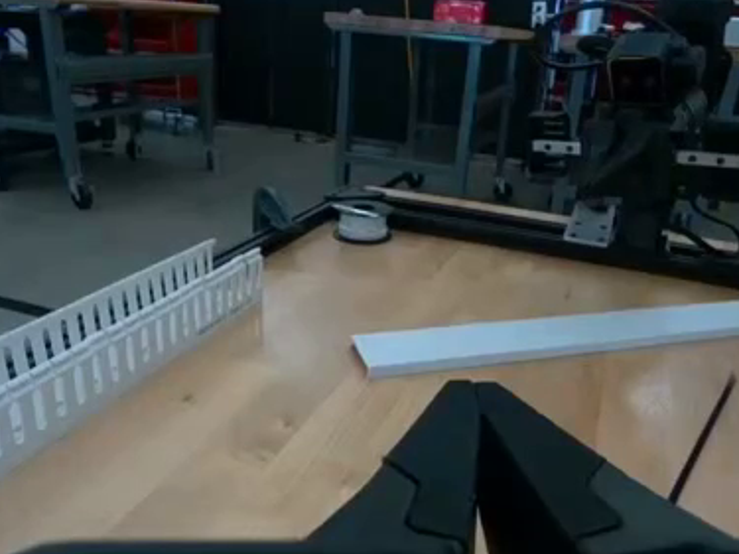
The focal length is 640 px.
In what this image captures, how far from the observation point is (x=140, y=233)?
2.859 meters

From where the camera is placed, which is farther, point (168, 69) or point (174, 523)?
point (168, 69)

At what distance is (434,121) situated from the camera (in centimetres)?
390.5

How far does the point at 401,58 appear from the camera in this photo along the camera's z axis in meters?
3.881

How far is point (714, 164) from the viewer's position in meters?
0.489

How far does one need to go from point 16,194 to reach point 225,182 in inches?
40.70

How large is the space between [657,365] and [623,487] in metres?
0.456

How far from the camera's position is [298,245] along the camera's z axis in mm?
698

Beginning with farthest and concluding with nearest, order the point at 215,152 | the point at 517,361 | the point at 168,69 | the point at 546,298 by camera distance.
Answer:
the point at 215,152 > the point at 168,69 > the point at 546,298 > the point at 517,361

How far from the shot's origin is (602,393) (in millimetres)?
436

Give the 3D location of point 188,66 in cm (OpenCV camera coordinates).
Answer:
(-105.5, -123.6, 388.9)

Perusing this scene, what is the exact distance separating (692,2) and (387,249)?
1.204ft

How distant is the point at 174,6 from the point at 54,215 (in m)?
1.339

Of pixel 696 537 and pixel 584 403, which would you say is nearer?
pixel 696 537

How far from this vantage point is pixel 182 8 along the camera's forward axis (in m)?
3.603

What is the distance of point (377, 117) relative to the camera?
404.4 centimetres

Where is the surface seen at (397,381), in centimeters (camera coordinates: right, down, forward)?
(2.0, 7.3, 44.4)
